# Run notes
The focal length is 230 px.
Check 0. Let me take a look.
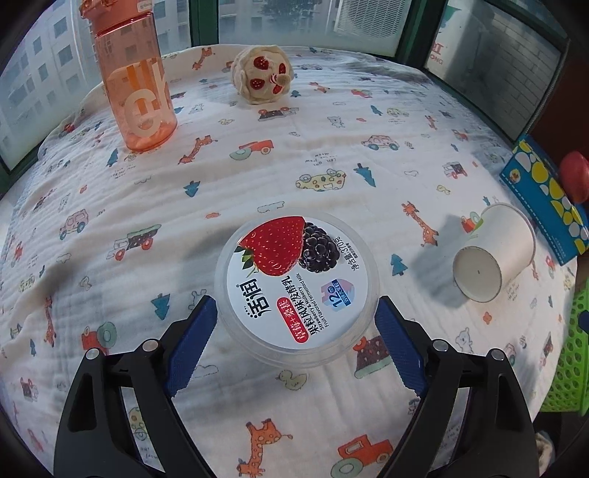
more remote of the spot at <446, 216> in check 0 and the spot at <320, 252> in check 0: spot at <446, 216> in check 0
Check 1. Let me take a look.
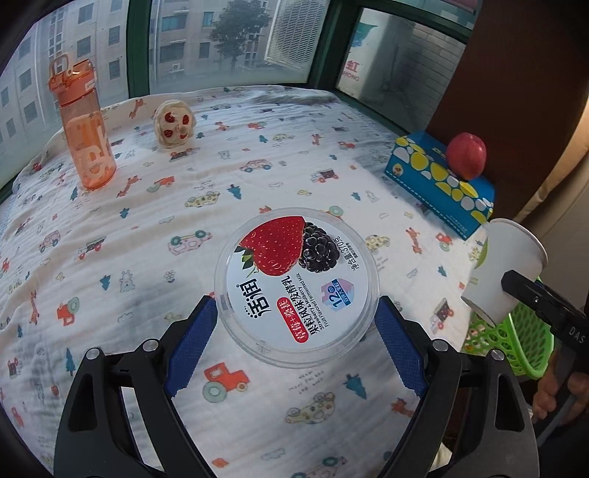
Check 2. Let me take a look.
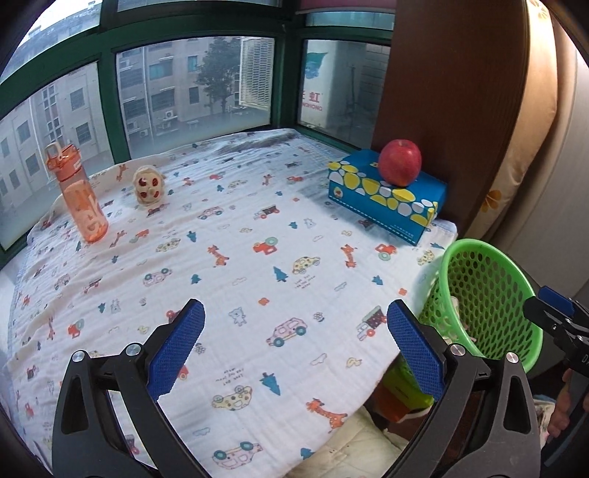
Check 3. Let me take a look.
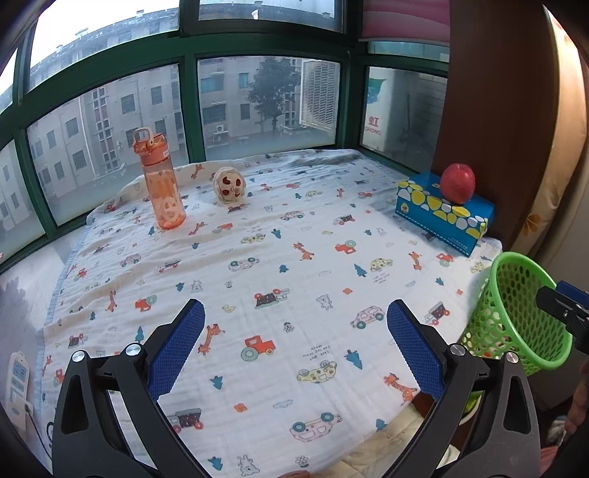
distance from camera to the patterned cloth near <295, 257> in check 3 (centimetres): 40.6
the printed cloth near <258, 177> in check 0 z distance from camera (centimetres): 20.0
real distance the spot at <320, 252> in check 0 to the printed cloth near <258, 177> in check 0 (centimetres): 11.1
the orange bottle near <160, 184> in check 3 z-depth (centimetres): 41.1
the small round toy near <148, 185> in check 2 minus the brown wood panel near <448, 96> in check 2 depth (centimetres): 9.2
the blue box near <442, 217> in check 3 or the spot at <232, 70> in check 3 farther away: spot at <232, 70> in check 3
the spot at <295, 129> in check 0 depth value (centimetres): 24.4
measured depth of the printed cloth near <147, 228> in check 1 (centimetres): 24.5
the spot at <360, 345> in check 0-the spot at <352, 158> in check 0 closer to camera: spot at <360, 345> in check 0
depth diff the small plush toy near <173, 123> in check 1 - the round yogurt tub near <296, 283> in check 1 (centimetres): 19.7
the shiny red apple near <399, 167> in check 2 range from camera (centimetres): 34.9
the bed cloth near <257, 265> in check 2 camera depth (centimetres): 35.1
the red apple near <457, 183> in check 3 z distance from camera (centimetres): 36.3
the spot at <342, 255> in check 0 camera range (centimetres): 12.3
